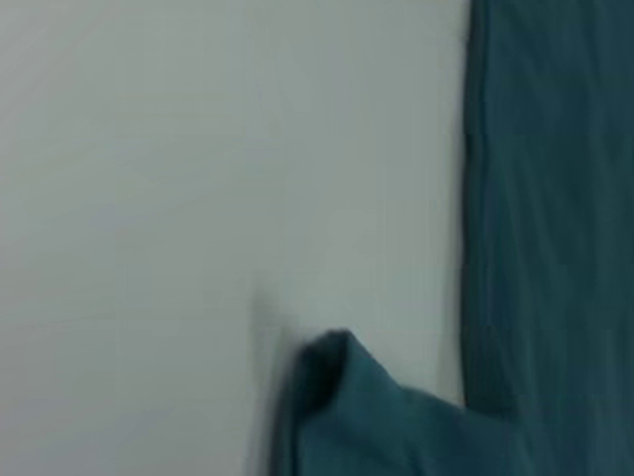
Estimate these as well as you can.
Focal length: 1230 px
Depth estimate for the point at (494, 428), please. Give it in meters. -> ~0.305 m.
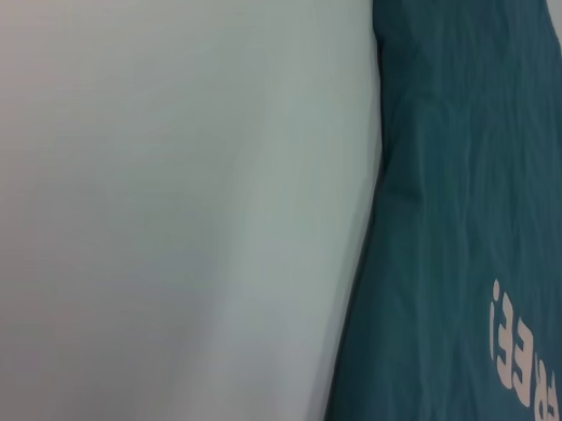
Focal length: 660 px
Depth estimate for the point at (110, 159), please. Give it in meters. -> ~0.145 m.
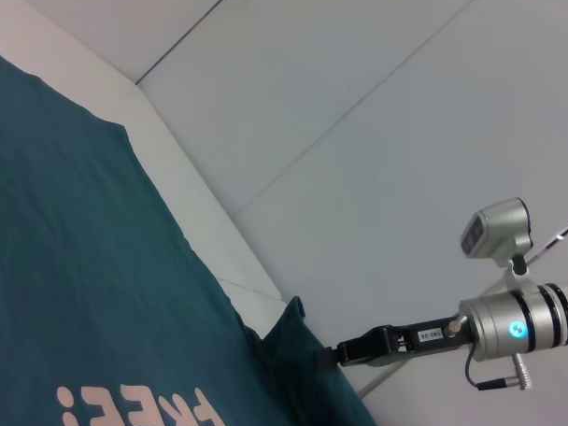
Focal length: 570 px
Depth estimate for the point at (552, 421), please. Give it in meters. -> ~0.759 m.
